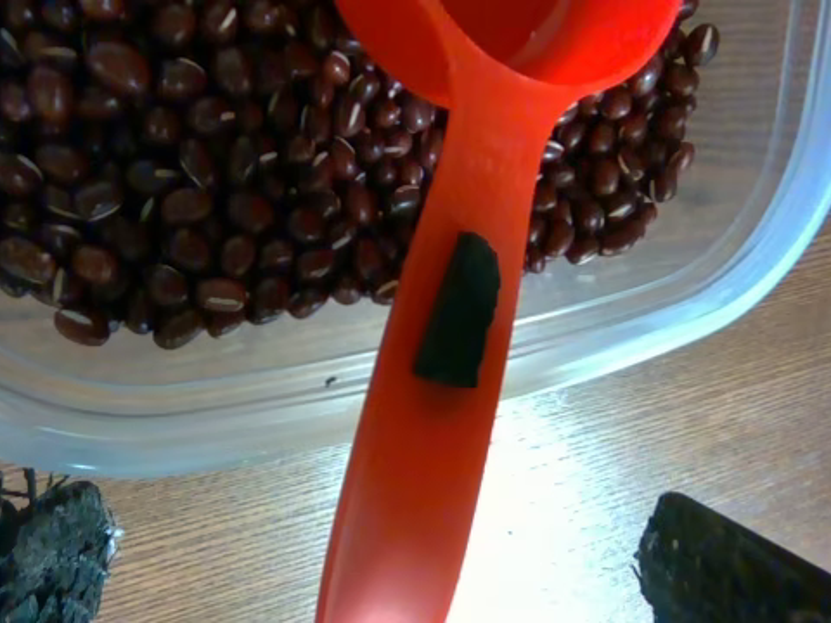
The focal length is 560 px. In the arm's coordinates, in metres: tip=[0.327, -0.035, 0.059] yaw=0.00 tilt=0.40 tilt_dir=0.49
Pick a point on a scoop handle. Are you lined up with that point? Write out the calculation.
Scoop handle: pixel (405, 485)
Going straight down, the gripper lands at: (381, 516)
Gap right in the picture ≈ -0.005 m, after correcting for the viewing angle (in raw pixels, the point is right of the landing spot)
Gap up in the picture ≈ 0.019 m
Picture right, in the arm's axes = (cos(yaw), sin(yaw)) = (cos(0.00), sin(0.00)) = (1.000, 0.000)
Picture up, in the arm's axes = (-sin(yaw), cos(yaw)) = (0.000, 1.000)
Move = gap right * picture right + gap up * picture up = -0.005 * (1.000, 0.000) + 0.019 * (0.000, 1.000) = (-0.005, 0.019) m
Target = tip + move = (0.327, -0.035) + (-0.005, 0.019) = (0.322, -0.016) m
Length of the move = sqrt((-0.005)^2 + 0.019^2) = 0.01965 m
Lined up (within 0.02 m)? 0.01965 < 0.02, so yes
